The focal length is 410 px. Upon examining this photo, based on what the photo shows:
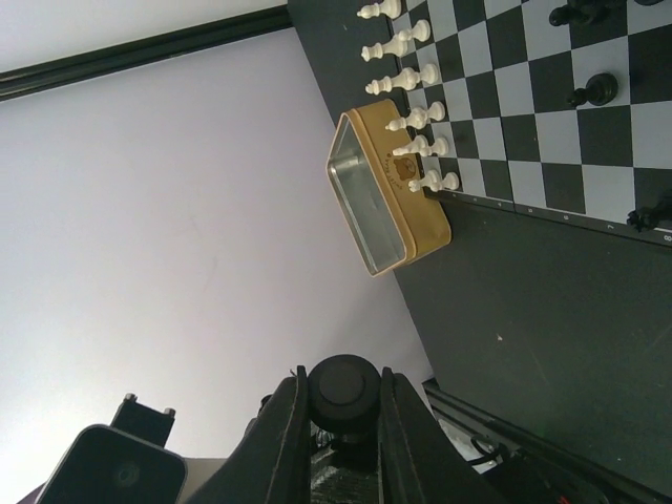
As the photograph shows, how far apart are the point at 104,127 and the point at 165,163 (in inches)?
4.78

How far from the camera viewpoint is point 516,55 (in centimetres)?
25.3

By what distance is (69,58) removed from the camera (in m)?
0.686

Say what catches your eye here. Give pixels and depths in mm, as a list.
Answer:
- board [546,121]: 250 mm

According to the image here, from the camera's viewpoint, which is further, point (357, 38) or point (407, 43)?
point (357, 38)

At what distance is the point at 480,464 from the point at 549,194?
1.278 feet

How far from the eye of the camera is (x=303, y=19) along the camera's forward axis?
2.134ft

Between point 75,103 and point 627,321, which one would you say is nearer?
point 627,321

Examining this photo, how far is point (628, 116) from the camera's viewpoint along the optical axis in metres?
0.201

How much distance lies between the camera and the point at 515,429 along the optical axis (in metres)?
0.466

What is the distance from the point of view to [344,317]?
73.2 centimetres

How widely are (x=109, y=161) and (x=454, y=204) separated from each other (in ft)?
1.951

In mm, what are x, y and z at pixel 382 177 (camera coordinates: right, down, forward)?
(54, -80, 437)

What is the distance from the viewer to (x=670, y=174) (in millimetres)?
193

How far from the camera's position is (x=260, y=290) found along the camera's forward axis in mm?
717

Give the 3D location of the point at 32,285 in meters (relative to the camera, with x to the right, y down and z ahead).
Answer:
(-0.490, 0.052, 0.664)

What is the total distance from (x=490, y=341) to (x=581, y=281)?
0.176m

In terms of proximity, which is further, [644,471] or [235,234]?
[235,234]
